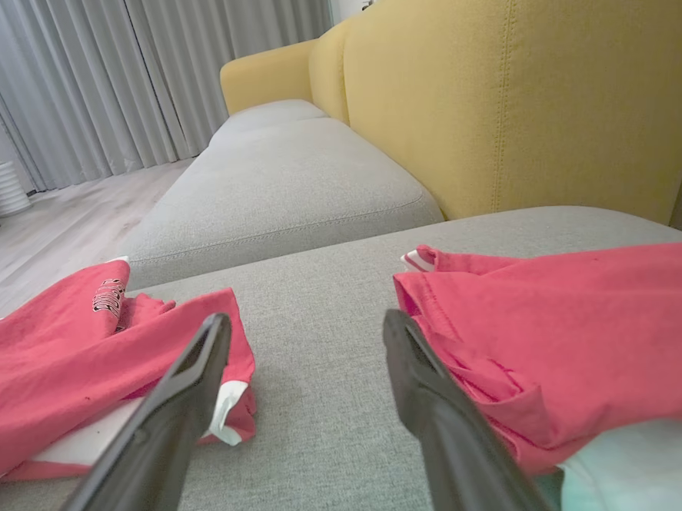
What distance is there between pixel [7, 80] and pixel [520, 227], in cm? It comes to 412.9 cm.
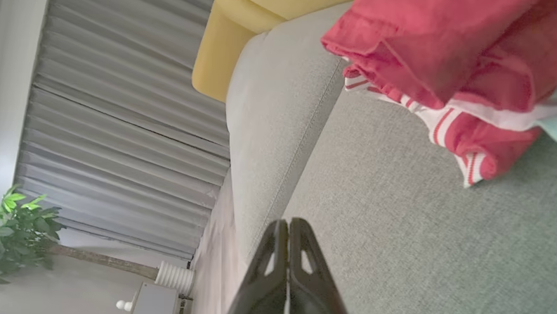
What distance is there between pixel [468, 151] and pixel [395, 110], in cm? It comes to 10.8 cm.
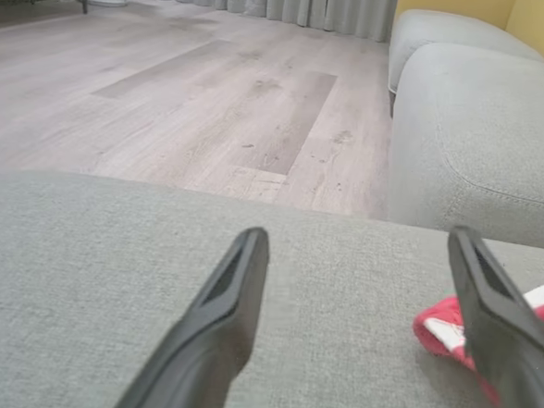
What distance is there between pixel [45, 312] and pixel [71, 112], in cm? It comes to 132.5 cm.
